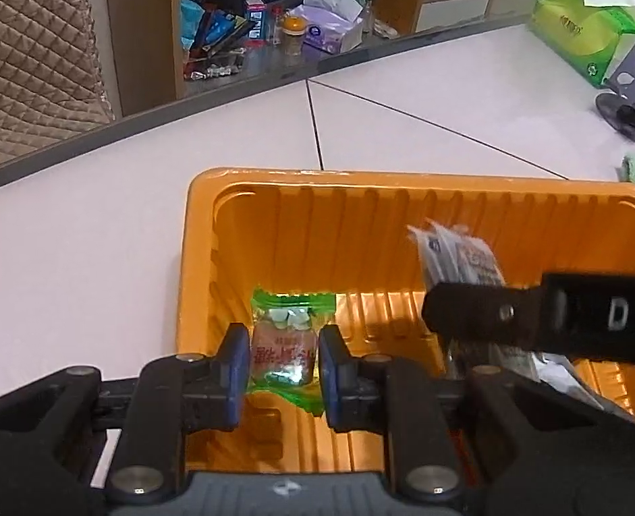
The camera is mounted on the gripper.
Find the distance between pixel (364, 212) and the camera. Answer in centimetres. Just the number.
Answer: 24.5
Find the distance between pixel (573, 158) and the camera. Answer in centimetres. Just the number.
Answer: 39.3
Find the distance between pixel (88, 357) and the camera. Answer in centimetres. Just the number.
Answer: 23.4
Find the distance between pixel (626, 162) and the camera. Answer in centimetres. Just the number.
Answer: 37.5
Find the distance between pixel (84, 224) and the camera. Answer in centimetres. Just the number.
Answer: 28.3
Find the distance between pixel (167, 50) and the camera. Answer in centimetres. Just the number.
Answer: 79.4
